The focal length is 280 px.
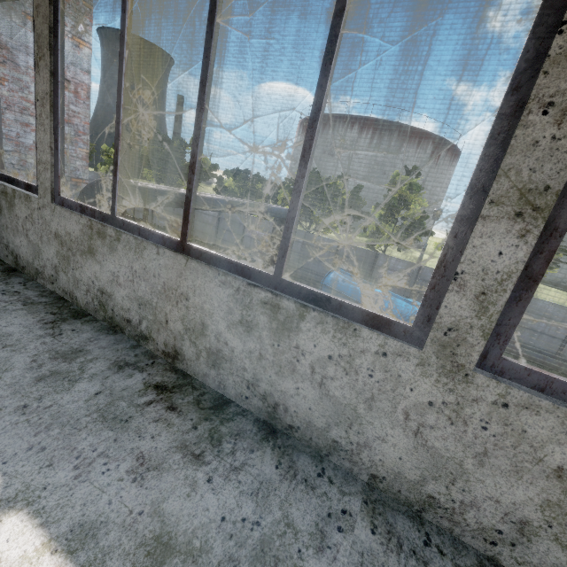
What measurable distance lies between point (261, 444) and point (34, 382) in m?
1.33

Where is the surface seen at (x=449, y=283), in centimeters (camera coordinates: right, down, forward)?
(70, 0, 119)

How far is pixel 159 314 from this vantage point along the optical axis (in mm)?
2016

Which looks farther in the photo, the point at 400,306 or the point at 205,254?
the point at 400,306

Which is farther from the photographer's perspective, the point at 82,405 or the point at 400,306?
the point at 400,306

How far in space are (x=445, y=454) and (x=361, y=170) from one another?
8662 centimetres

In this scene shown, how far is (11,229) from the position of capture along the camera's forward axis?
2801 mm

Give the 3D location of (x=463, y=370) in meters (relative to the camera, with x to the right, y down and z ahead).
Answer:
(0.76, 0.37, 1.20)

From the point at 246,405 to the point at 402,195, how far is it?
26124 millimetres

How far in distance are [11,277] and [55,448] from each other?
2.23m

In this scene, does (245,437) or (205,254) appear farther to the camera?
(205,254)

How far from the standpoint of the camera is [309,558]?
1115 millimetres

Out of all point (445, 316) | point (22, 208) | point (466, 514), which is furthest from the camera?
point (22, 208)

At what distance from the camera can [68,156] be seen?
7.99 meters

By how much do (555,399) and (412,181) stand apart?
26.1 meters

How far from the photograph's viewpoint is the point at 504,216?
3.47ft

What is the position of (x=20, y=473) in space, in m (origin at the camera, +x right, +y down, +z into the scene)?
(-1.08, 0.78, 1.16)

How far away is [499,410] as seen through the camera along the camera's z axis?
3.83 ft

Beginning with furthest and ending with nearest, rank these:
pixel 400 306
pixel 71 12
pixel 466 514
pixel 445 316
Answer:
1. pixel 400 306
2. pixel 71 12
3. pixel 466 514
4. pixel 445 316

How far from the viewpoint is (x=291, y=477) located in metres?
1.42

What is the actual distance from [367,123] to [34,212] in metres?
88.2

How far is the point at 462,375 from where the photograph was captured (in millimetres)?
1205

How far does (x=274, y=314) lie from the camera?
1582 millimetres
